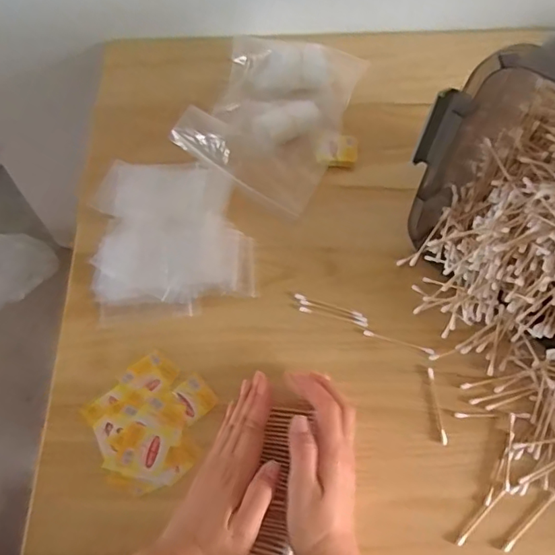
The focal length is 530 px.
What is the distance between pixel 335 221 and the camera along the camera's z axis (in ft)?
1.943

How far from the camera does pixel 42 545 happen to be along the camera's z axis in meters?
0.452

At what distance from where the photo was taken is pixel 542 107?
54.0 cm

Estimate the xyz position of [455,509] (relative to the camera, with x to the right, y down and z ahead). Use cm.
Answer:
(15.5, 20.2, 45.8)

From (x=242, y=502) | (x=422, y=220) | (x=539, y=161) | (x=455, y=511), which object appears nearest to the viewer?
(x=242, y=502)

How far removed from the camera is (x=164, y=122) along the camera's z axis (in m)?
0.695

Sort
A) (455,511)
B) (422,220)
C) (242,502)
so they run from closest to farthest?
(242,502)
(455,511)
(422,220)

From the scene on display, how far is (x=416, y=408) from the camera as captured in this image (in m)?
0.502

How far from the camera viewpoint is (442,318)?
21.23 inches

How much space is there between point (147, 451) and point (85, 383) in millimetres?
92

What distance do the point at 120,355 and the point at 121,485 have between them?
12.2cm

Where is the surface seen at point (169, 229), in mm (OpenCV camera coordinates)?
(-116, -52, 567)

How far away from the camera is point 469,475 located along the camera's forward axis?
1.550 feet

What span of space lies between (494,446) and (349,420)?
0.145m

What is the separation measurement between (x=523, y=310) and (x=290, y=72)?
1.282 ft

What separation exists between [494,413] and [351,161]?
12.56 inches

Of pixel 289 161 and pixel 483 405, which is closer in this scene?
pixel 483 405

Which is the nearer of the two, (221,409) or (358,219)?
(221,409)

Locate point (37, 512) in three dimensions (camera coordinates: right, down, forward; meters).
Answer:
(-0.211, 0.207, 0.463)

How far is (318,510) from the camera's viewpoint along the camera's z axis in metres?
0.382

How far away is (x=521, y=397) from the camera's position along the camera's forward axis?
0.503m

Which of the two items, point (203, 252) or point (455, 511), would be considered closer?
point (455, 511)
